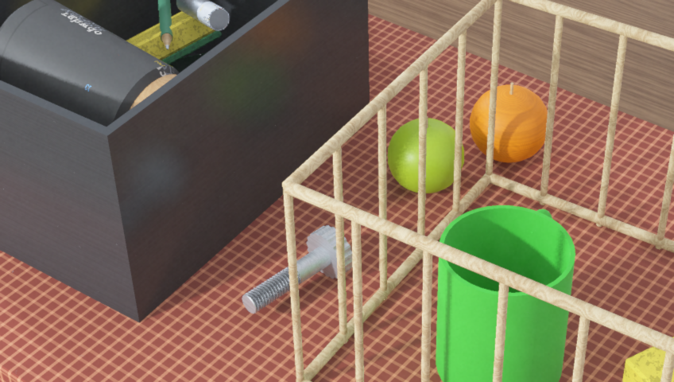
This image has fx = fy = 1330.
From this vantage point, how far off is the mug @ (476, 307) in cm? 84.1 cm
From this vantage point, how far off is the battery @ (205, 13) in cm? 104.4 cm
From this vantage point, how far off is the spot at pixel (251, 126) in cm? 100.0 cm
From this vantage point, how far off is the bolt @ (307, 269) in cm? 97.1 cm
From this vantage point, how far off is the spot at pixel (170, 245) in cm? 96.5 cm
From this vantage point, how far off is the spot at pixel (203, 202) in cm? 98.2 cm
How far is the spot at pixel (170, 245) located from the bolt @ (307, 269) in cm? 10.1 cm
